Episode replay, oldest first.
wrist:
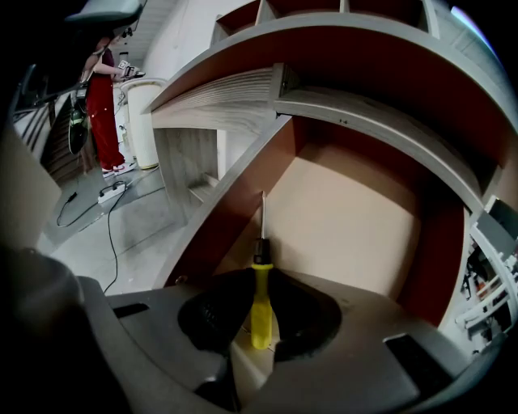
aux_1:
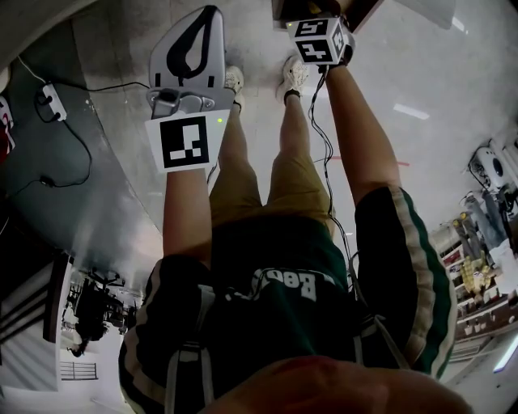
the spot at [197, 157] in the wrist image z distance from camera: 611 mm.
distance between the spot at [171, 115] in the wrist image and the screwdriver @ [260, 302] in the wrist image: 396 mm.
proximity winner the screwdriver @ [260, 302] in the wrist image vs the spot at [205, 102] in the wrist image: The screwdriver @ [260, 302] in the wrist image.
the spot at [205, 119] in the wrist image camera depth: 151 mm.
